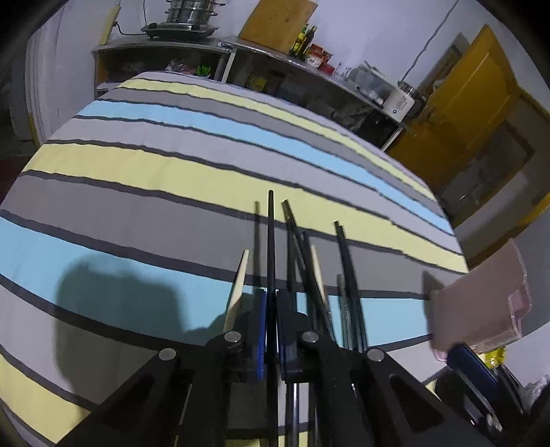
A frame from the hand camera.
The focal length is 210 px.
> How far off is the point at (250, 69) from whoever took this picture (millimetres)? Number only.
924
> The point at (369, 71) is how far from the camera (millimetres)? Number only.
866
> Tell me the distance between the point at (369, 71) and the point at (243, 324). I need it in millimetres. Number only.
1441
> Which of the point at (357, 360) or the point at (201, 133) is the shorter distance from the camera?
point at (357, 360)
